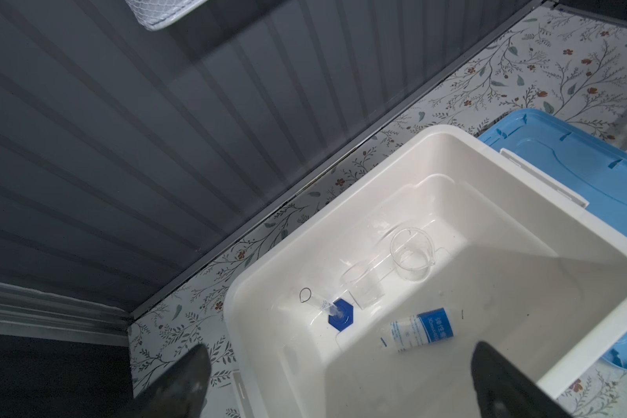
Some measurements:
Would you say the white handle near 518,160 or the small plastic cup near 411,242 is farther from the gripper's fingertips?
the small plastic cup

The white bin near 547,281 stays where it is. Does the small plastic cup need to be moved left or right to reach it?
right

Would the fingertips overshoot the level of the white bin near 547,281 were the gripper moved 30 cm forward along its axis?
yes

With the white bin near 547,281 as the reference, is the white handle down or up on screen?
up

